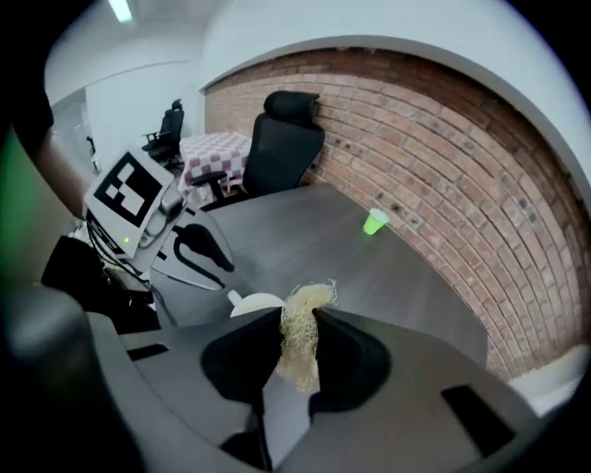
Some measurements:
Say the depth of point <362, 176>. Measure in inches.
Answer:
23.9
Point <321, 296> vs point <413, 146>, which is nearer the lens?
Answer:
point <321, 296>
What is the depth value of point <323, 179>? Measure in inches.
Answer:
30.8
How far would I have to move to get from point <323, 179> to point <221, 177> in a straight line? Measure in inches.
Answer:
27.1
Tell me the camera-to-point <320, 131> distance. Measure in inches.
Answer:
23.2
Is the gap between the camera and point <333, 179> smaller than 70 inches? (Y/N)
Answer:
Y.
